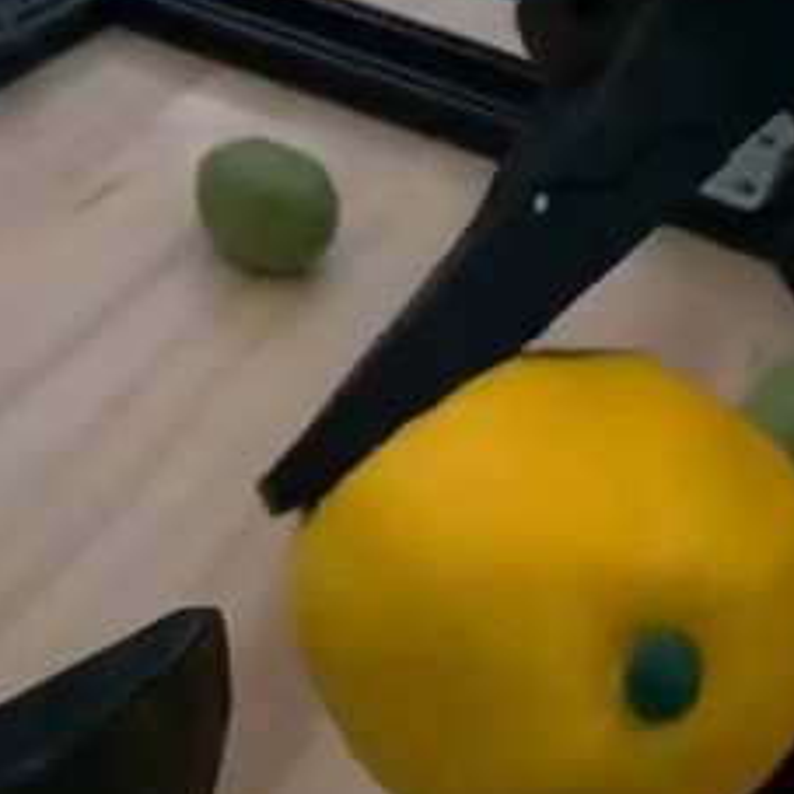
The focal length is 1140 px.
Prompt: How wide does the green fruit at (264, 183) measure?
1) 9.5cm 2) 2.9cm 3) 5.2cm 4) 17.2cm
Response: 3

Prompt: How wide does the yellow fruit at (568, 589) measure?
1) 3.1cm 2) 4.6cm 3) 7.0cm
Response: 2

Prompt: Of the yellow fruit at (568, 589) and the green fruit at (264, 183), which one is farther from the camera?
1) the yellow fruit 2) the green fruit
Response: 2

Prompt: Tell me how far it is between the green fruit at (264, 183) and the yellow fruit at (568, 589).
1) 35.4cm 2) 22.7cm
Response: 1

